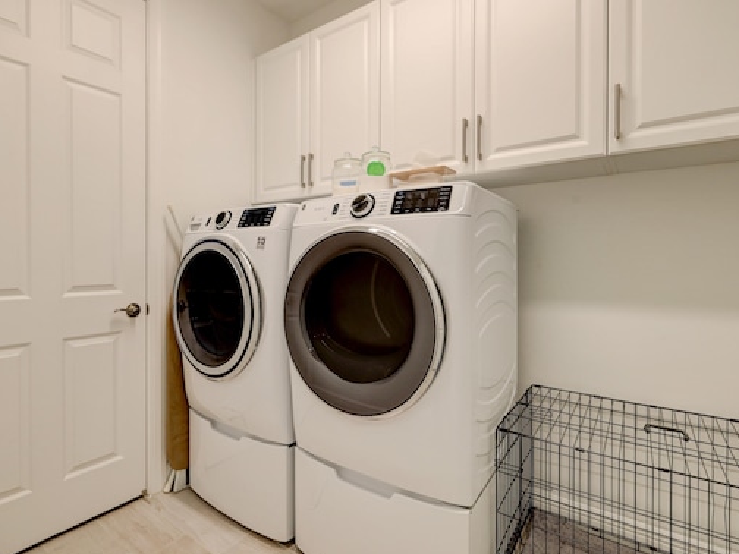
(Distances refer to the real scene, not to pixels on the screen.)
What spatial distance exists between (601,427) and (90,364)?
2105 mm

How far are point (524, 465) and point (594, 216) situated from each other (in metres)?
1.04

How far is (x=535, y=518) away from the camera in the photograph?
170cm

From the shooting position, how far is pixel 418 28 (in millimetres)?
1578

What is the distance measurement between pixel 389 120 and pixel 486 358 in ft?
3.45

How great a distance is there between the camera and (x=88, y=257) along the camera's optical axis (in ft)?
5.22

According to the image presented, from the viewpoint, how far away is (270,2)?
88.5 inches

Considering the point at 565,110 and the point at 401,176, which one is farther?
the point at 401,176

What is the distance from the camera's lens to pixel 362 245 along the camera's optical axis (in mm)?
1217

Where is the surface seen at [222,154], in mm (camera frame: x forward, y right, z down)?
(2069, -800, -664)

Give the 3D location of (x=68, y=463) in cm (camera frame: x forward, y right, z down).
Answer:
(156, -123, 76)

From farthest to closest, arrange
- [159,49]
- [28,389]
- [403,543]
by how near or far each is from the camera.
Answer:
[159,49], [28,389], [403,543]

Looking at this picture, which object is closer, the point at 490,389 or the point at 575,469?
the point at 490,389

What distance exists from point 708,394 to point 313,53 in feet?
7.06

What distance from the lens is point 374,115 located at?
1716 millimetres

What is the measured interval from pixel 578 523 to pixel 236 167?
90.4 inches

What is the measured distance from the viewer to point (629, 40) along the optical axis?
1.21 metres

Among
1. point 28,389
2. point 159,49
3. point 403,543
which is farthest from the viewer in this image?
point 159,49

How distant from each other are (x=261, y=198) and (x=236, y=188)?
0.15m

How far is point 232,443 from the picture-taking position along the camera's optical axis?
162 centimetres

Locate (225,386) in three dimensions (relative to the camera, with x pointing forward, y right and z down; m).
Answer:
(1.60, -0.60, 0.44)

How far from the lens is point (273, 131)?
2.10m

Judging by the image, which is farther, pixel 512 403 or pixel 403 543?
pixel 512 403
